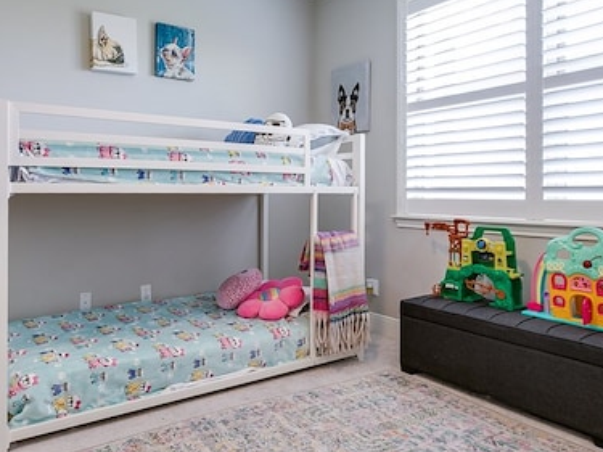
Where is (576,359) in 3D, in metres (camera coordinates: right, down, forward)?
(1.08, 0.52, 2.11)

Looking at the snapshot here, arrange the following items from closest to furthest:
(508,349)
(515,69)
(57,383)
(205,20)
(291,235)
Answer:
(57,383)
(508,349)
(515,69)
(205,20)
(291,235)

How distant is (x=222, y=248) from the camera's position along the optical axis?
3.55 m

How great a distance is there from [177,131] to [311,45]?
1430 mm

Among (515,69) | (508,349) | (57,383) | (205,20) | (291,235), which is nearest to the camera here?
(57,383)

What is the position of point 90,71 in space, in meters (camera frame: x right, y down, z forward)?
(-1.31, -0.96, 2.88)

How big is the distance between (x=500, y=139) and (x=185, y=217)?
203 cm

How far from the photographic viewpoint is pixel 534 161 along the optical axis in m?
2.69

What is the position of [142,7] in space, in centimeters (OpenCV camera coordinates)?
(-104, -143, 304)

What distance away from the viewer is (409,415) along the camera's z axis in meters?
2.28

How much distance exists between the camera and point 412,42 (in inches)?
128

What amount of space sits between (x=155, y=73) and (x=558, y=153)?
2.40 meters

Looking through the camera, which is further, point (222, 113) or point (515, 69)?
point (222, 113)

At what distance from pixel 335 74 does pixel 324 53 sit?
0.26 m

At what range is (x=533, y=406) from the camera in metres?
2.26

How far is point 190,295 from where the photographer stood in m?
3.40

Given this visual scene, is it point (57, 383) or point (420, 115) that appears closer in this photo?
point (57, 383)

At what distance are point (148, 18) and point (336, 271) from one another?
2027 mm

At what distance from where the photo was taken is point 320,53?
3.95 m

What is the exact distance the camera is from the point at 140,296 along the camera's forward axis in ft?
10.4

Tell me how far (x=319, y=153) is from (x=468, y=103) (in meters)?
0.93

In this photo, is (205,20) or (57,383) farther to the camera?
(205,20)

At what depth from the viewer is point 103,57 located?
2.87m
